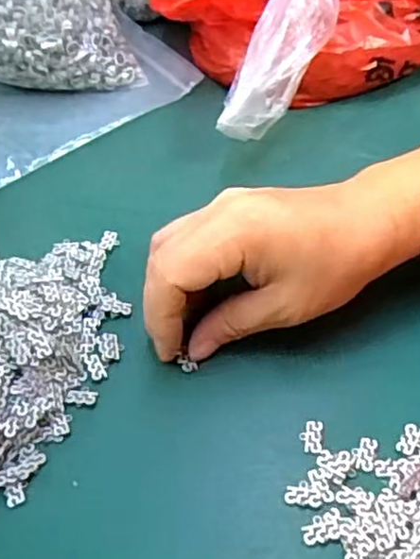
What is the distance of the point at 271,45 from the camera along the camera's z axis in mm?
372

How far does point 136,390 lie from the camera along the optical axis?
0.323 metres

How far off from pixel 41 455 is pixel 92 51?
275 millimetres

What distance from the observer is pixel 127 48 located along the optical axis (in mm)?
468

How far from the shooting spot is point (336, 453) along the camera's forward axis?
0.296m

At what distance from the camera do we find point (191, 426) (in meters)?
0.310

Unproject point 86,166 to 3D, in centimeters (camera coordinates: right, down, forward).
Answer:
(-7.7, -7.1, 41.3)

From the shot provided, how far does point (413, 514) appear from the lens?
27.7 centimetres

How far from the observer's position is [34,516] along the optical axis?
0.291 meters

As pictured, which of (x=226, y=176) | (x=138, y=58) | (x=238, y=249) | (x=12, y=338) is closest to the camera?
(x=238, y=249)

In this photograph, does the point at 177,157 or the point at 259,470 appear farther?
the point at 177,157

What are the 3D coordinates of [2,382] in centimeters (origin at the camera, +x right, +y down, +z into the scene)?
(-9.5, 4.7, 31.0)

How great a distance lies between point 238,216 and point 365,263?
0.203 feet

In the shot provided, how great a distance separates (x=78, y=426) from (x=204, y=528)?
0.249 feet

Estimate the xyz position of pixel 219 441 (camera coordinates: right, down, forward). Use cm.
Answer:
(0.5, 7.3, 30.6)

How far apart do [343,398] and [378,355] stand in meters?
0.029

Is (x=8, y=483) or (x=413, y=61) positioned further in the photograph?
(x=413, y=61)

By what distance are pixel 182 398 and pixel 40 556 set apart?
0.292ft

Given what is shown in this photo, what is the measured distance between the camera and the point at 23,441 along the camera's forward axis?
307 mm

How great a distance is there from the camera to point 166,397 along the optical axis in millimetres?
319

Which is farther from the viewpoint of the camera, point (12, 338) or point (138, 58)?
point (138, 58)

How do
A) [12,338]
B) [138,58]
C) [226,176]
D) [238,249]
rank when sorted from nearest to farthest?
[238,249]
[12,338]
[226,176]
[138,58]

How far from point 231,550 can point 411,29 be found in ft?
1.079
